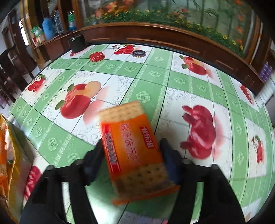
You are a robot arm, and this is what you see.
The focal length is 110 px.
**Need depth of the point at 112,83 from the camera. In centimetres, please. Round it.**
The point at 112,83 sits about 18 centimetres away.

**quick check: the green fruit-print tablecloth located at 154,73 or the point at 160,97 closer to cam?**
The point at 160,97 is closer.

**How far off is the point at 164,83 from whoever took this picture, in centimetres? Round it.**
I'd estimate 18 centimetres.

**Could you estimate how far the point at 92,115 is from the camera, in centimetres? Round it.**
About 15 centimetres from the camera.

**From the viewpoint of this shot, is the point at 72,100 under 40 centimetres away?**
yes

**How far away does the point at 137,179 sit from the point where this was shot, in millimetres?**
Roughly 81 millimetres.

